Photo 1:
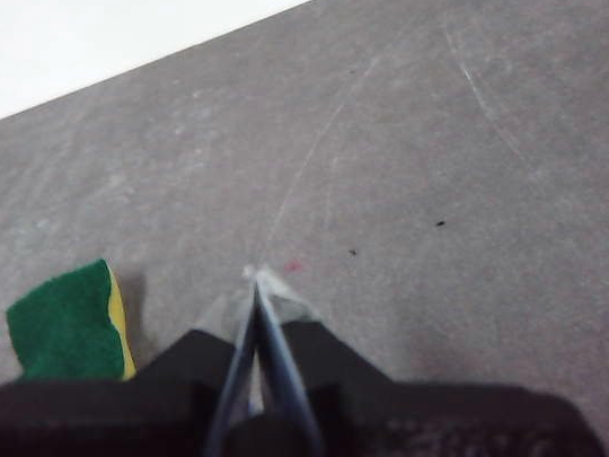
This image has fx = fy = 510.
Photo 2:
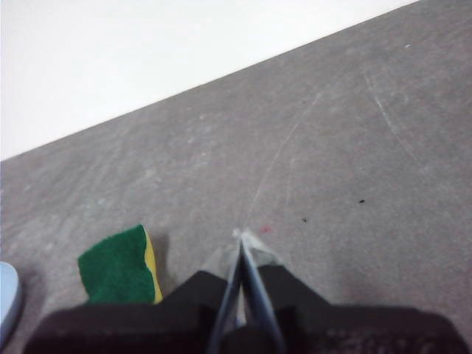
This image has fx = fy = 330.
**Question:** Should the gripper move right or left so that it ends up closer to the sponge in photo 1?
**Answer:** left

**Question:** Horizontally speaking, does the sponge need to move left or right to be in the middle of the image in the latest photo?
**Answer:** right

